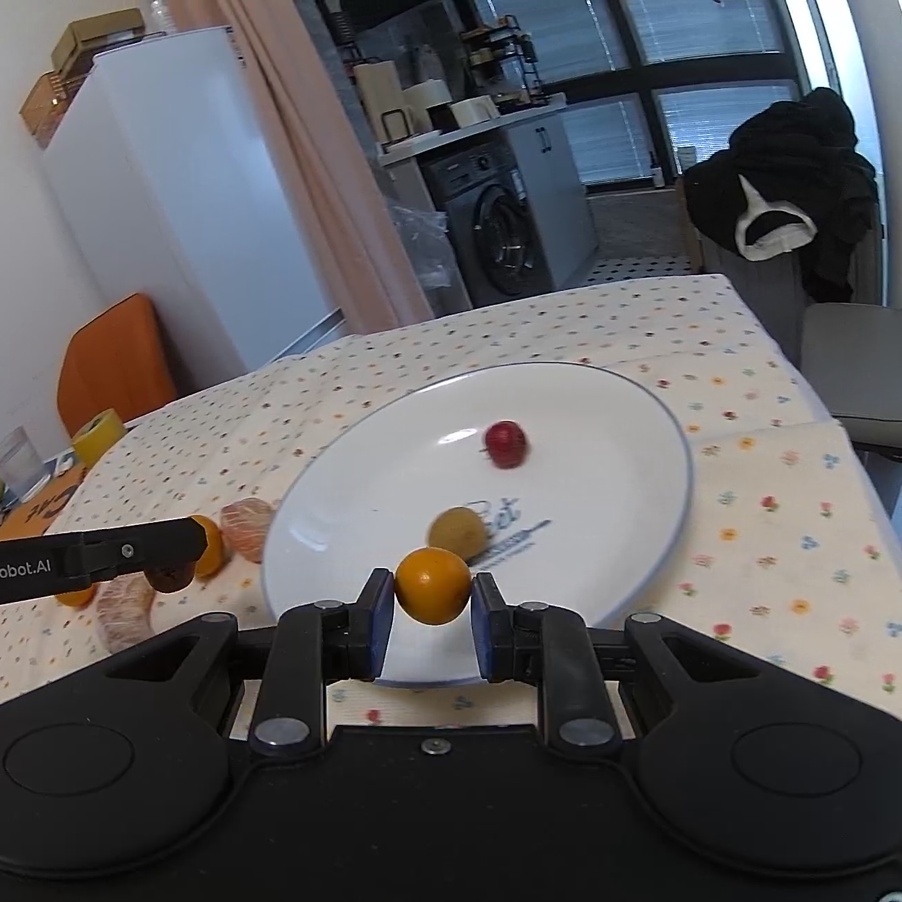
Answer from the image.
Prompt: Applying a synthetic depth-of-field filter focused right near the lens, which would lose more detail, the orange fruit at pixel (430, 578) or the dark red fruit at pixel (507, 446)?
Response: the dark red fruit

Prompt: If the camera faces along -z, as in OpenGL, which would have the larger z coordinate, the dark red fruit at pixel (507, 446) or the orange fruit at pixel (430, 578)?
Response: the orange fruit

